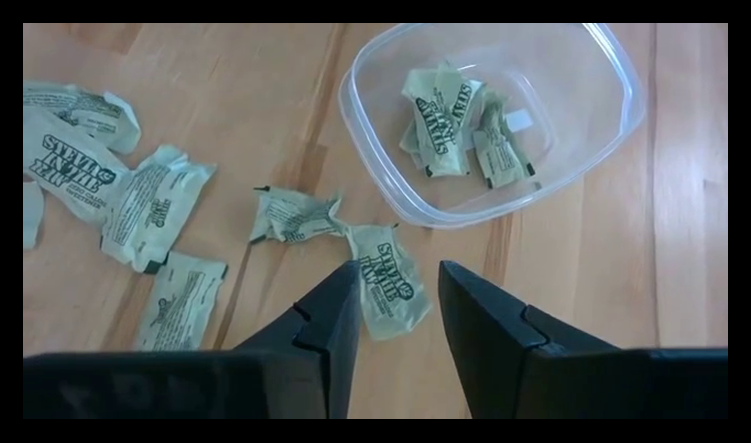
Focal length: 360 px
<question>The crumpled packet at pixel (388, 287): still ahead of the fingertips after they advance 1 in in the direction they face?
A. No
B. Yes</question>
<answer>B. Yes</answer>
